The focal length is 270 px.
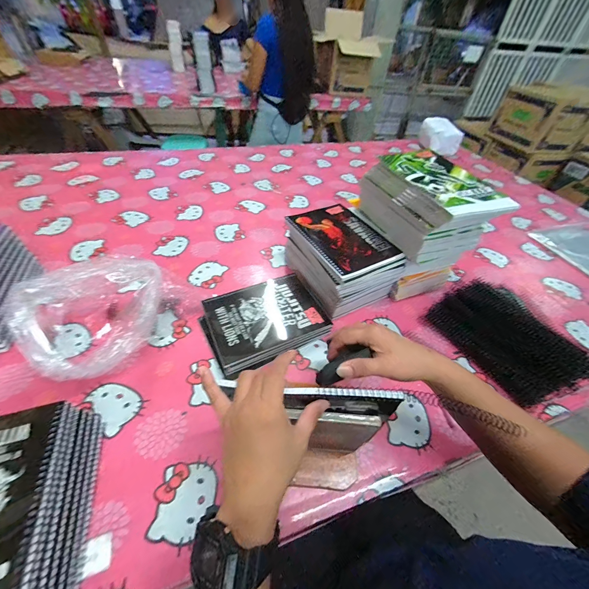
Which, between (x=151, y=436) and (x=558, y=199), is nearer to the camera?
(x=151, y=436)

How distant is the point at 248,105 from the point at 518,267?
179.6 cm

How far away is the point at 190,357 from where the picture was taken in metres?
0.461

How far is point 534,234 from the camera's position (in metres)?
0.815

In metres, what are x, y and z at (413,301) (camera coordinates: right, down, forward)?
(0.251, 0.015, 0.574)

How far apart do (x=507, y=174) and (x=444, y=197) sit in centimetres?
104.2

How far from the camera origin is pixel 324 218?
574 mm

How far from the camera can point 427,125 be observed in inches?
48.46

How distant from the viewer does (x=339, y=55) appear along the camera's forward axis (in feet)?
5.920

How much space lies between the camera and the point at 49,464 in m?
0.281

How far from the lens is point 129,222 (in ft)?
2.312

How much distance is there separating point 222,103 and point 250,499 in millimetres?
2103

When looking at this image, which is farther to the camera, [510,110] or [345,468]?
[510,110]

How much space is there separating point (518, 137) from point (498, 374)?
2.125m

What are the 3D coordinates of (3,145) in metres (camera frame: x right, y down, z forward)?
(-1.720, -0.880, 1.611)

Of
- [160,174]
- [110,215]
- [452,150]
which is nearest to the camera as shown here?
[110,215]

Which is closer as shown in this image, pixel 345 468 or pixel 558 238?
pixel 345 468

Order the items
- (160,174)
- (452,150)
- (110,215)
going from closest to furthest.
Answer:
(110,215) < (160,174) < (452,150)

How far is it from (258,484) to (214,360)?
0.268 m

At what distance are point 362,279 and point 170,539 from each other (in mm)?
438

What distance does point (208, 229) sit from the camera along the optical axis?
0.713 meters

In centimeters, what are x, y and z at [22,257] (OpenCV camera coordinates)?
(-50.0, -6.8, 50.2)

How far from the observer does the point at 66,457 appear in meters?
0.303
